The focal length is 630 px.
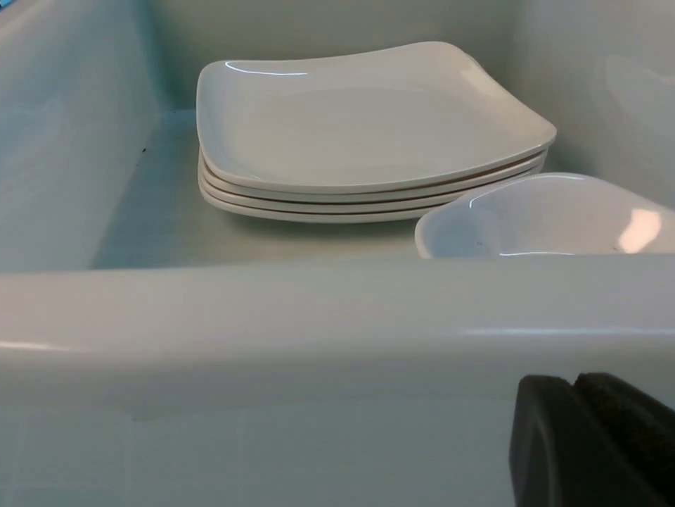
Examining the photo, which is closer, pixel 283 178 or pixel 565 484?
pixel 565 484

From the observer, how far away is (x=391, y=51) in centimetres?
57.8

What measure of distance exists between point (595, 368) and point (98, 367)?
0.335 feet

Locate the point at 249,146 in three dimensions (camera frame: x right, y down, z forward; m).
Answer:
(-0.065, -0.078, 0.463)

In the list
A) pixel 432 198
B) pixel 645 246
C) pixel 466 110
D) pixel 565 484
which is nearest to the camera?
pixel 565 484

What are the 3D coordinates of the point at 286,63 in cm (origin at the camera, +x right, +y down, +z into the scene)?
(-4.6, -17.0, 57.1)

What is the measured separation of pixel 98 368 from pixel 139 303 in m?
0.016

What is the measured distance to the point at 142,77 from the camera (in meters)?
0.530

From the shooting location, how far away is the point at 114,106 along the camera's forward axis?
46.3 cm

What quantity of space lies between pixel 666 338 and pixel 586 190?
0.201 metres

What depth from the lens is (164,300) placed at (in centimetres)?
14.0

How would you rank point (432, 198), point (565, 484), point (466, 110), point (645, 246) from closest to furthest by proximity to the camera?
1. point (565, 484)
2. point (645, 246)
3. point (432, 198)
4. point (466, 110)

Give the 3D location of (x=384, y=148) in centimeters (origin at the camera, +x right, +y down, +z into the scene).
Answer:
(3.4, -7.6, 46.0)

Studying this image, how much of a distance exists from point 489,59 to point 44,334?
540mm

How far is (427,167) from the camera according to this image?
0.419 m

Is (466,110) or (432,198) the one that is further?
(466,110)

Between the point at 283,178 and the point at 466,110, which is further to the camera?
the point at 466,110

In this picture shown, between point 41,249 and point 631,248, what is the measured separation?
0.300 m

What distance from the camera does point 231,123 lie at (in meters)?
0.489

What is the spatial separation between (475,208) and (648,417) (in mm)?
227

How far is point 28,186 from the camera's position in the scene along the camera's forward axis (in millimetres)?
332

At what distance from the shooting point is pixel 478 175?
395mm

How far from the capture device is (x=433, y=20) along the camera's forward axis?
574 mm
